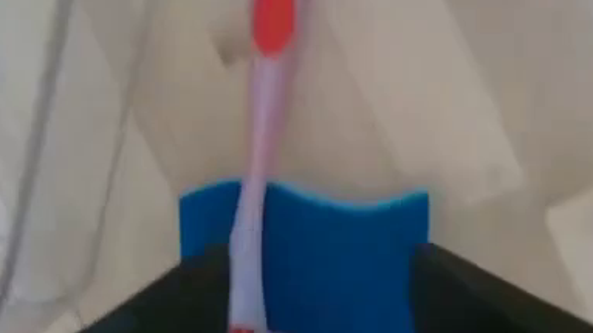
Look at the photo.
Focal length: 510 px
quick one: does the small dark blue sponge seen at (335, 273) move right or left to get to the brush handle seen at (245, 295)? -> Left
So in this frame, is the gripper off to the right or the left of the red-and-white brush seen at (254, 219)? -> Right
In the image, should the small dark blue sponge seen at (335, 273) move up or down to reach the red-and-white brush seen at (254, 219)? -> Up
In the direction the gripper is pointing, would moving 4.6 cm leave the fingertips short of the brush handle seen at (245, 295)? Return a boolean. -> True
